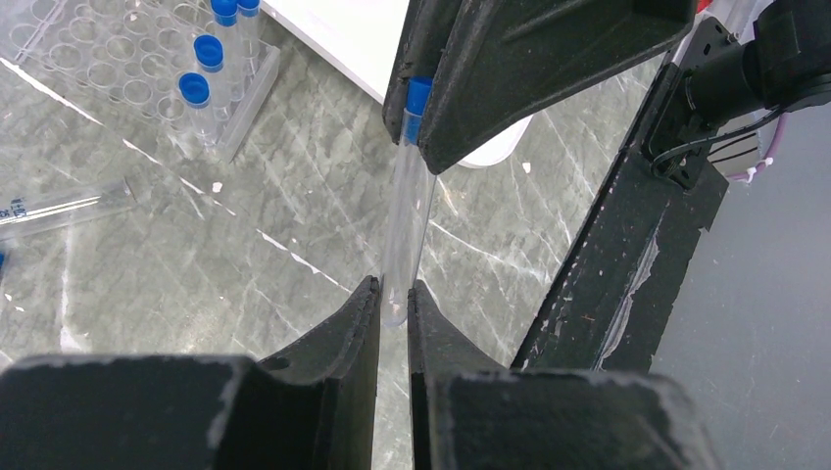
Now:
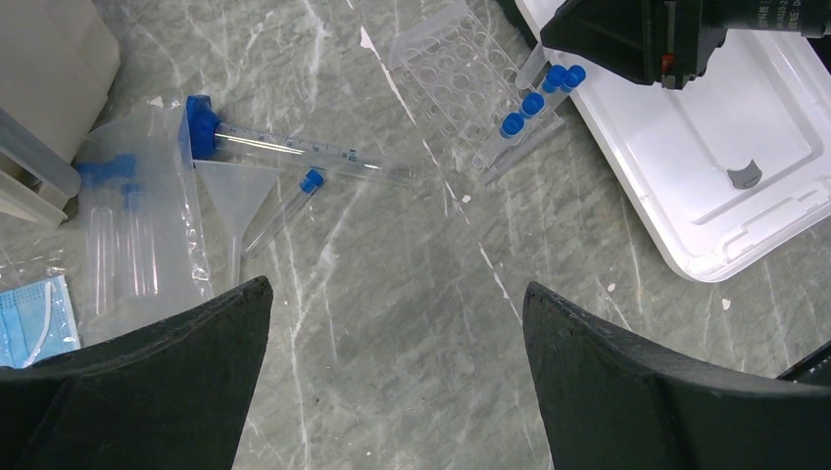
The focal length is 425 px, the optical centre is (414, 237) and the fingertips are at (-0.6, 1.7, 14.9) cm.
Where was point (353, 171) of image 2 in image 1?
[44, 224]
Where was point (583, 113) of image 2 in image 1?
[292, 29]
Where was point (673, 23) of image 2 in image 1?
out of view
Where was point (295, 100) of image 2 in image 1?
out of view
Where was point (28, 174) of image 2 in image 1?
out of view
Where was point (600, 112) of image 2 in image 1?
[310, 19]
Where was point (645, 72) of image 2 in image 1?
out of view
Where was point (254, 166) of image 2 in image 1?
out of view
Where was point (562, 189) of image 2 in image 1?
[323, 124]
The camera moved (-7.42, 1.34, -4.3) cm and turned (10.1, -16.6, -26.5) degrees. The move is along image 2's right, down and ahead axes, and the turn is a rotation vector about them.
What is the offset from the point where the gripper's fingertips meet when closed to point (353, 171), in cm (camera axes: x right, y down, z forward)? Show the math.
Match in image 1: (44, 224)
Lens distortion: small
With the camera's turn undone = (44, 224) rotated by (-10.1, 16.6, 26.5) degrees = (241, 183)
Disparity in x = 241 − 353 = -112 px
Pixels from centre = 241 − 414 = -173 px
Depth = (focal length × move right − pixels from centre × move ahead) / disparity = (425 × (-7.42) − (-173) × (-4.3)) / (-112) = (-3153.5 − 743.9) / (-112) = -3897.4 / (-112) = 34.8 cm
Right of the camera = (x − centre x) × depth / focal length = (353 − 414) × 34.8 / 425 = -5.0 cm
Down from the camera = (y − centre y) × depth / focal length = (171 − 237) × 34.8 / 425 = -5.4 cm
From the fingertips = (right, down, depth) − fingertips = (-5.0, -5.4, 34.8) − (-0.6, 1.7, 14.9) = (-4.4, -7.1, 19.9) cm
Would closing now pinch that exact spot? no
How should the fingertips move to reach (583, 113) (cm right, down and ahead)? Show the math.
Match in image 1: (292, 29)
Lens distortion: small
With the camera's turn undone = (292, 29) rotated by (-10.1, 16.6, 26.5) degrees = (498, 112)
Disparity in x = 498 − 583 = -85 px
Pixels from centre = 498 − 414 = 84 px
Depth = (focal length × move right − pixels from centre × move ahead) / disparity = (425 × (-7.42) − 84 × (-4.3)) / (-85) = (-3153.5 − (-361.2)) / (-85) = -2792.3 / (-85) = 32.9 cm
Right of the camera ≈ 13.2 cm
Down from the camera ≈ -9.7 cm
From the fingertips = (right, down, depth) − fingertips = (13.2, -9.7, 32.9) − (-0.6, 1.7, 14.9) = (13.8, -11.4, 18.0) cm
Would closing now pinch that exact spot? no
